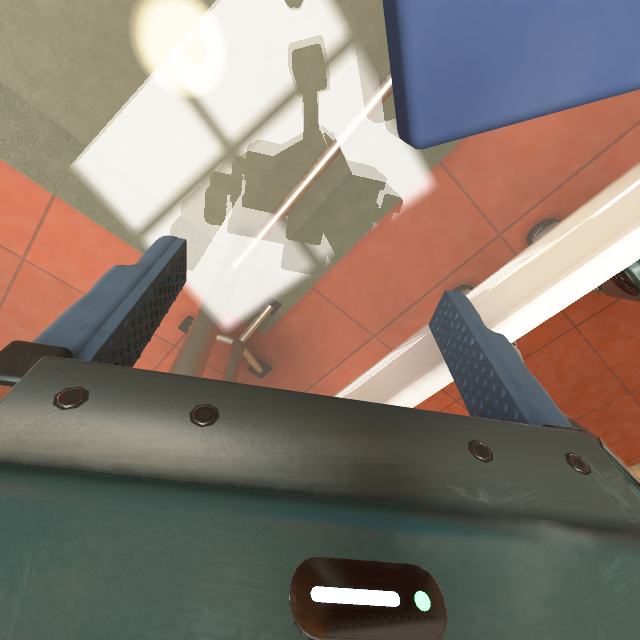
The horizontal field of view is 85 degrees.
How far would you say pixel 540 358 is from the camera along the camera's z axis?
1.175 meters

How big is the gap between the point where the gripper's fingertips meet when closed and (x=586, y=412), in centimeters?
161.0

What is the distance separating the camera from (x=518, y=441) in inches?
2.72

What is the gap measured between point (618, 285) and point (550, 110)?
61.8cm

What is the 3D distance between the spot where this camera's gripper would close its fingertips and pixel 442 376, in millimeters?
93

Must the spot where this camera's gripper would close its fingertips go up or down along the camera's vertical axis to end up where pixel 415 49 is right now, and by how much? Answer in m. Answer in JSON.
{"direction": "up", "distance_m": 0.056}

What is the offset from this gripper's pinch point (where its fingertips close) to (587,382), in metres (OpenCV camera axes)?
(0.959, 0.239, 1.093)

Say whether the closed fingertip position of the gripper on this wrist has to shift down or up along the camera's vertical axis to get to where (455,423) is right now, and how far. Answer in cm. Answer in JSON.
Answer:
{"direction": "down", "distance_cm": 3.6}

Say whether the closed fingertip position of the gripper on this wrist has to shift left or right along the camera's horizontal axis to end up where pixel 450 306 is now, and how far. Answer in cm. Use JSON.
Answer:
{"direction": "right", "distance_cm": 5.6}

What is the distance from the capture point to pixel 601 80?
0.316 feet

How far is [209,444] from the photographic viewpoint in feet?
0.177

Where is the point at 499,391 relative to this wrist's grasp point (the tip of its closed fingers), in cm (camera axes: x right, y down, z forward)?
(5.6, 3.7, -4.5)

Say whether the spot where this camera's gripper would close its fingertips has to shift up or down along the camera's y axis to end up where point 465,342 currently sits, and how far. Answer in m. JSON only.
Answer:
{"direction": "down", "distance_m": 0.024}

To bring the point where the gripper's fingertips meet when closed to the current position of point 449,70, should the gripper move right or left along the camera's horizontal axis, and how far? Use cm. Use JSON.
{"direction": "right", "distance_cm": 3.6}

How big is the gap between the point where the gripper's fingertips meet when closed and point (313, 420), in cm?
9.6

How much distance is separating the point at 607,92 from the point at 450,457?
11.2 cm

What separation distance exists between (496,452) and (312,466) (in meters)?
0.036

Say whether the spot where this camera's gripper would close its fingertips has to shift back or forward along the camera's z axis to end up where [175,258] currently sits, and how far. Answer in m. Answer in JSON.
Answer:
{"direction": "back", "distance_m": 0.024}

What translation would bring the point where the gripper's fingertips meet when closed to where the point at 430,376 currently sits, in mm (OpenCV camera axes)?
(63, 47, 44)

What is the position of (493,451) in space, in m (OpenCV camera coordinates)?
(0.033, 0.025, 0.066)
